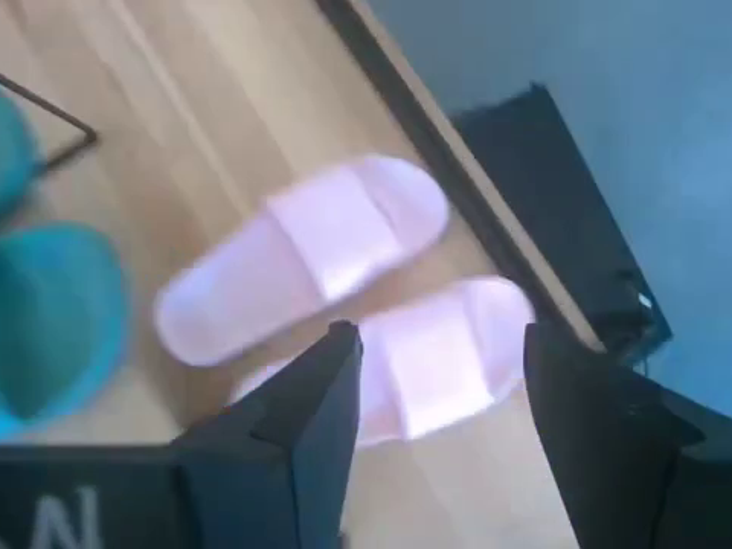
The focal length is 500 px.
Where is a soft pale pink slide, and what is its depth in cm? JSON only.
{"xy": [444, 343], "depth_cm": 38.0}
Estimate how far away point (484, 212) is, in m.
0.41
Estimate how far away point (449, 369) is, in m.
0.38
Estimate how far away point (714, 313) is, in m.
1.09
